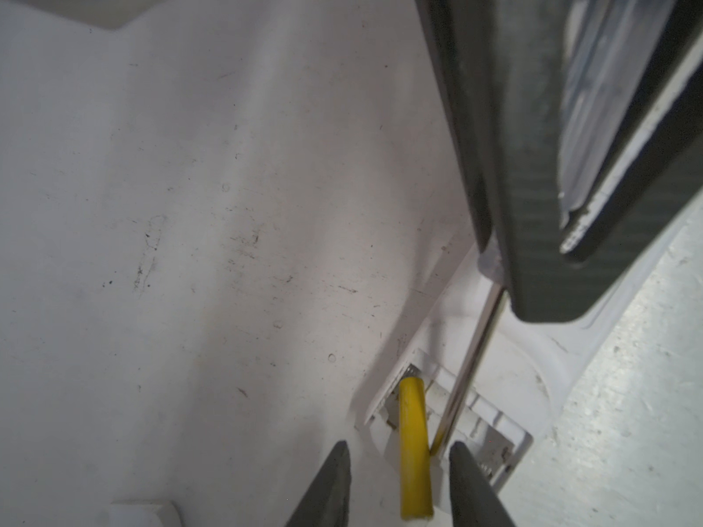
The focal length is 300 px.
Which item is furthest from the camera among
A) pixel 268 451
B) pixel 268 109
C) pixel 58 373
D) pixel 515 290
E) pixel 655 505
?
pixel 58 373

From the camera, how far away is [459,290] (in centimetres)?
11.8

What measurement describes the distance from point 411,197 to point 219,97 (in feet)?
0.370

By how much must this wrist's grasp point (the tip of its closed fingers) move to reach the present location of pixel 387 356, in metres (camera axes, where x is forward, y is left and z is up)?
(0.035, -0.004, 0.020)

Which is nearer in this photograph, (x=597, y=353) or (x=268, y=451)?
(x=597, y=353)

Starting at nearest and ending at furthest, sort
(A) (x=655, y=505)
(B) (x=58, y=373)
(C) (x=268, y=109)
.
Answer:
(A) (x=655, y=505)
(C) (x=268, y=109)
(B) (x=58, y=373)

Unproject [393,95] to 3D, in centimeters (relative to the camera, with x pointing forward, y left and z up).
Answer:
(13.8, -2.0, 7.0)

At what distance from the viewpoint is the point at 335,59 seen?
5.88 inches

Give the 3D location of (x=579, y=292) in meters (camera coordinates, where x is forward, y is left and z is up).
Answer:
(0.056, -0.048, -0.006)

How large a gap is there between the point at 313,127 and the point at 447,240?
81mm

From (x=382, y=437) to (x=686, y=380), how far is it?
11.7cm

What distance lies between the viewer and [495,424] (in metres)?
0.108

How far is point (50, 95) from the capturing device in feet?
0.675

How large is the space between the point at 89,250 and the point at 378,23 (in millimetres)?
186

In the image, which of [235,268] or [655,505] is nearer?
[655,505]

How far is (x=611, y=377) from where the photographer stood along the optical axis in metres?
0.097

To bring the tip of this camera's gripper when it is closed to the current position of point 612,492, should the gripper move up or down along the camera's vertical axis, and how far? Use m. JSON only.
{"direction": "down", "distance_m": 0.021}

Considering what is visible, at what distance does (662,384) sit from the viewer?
91 mm

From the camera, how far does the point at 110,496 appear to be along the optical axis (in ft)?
0.523

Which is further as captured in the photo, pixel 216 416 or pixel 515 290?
pixel 216 416

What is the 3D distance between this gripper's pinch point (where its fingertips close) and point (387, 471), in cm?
3.9

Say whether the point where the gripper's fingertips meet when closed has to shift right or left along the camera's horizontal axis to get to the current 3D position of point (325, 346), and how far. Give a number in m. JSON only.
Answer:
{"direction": "left", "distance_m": 0.023}

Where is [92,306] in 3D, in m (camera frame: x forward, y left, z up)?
(0.178, 0.136, -0.023)

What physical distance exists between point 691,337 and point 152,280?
237 millimetres

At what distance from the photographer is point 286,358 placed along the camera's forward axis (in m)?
0.139

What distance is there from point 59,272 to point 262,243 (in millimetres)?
124

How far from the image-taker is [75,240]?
0.187 metres
